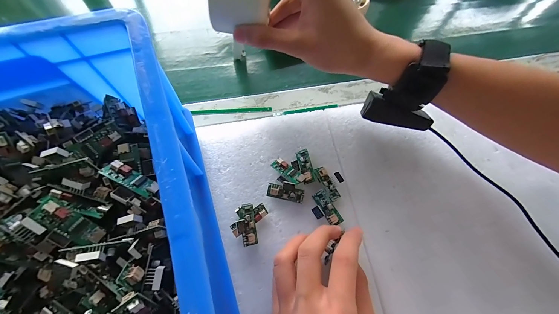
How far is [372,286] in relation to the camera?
225mm

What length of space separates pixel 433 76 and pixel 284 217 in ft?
0.603

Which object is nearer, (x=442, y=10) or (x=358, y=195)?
(x=358, y=195)

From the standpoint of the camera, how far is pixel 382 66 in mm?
218

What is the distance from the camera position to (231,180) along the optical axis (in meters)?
0.255

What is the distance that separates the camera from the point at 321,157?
272 mm

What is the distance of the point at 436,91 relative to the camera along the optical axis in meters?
0.212

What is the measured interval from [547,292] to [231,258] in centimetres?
31.1

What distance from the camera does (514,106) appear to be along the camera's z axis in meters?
0.206

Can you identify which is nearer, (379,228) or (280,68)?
(379,228)

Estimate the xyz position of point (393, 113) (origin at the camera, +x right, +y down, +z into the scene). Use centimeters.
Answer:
(12.6, -4.8, 26.4)

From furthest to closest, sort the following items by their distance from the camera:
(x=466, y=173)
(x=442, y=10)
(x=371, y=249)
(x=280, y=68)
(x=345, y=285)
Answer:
(x=442, y=10) → (x=280, y=68) → (x=466, y=173) → (x=371, y=249) → (x=345, y=285)

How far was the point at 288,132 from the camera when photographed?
0.918 feet

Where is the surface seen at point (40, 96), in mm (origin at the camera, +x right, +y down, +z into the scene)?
(-199, -50, 198)

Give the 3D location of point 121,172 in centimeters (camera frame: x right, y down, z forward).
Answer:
(-11.0, 1.1, 16.7)

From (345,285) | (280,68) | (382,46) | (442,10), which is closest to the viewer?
(345,285)

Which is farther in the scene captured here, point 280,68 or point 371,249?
point 280,68

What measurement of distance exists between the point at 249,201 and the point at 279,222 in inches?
1.50

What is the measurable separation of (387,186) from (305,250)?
131 mm

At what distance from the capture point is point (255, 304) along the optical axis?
0.215 m

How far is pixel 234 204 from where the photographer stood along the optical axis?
246mm

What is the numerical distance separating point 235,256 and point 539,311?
0.293 metres

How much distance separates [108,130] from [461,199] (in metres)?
0.347
